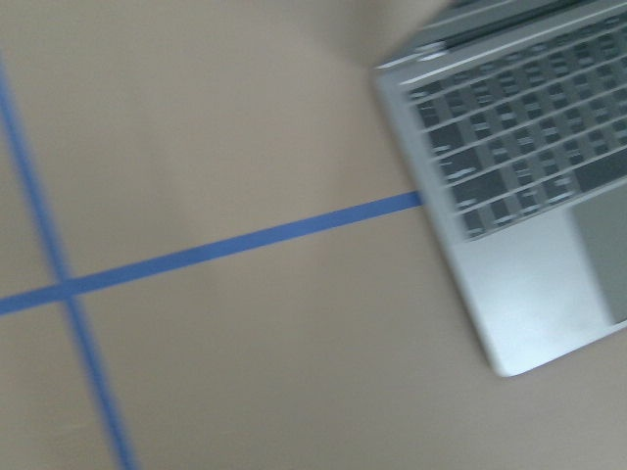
* **point (49, 129) distance from lens:** 10.6 inches
* **point (263, 277) distance from lens:** 11.3 inches
* **point (377, 114) distance from lens:** 11.5 inches
* **point (550, 159) distance from lens:** 11.8 inches
* **point (197, 455) distance from lens:** 11.3 inches
* **point (212, 372) distance from lens:** 11.2 inches
* **point (364, 246) z-depth:** 11.5 inches
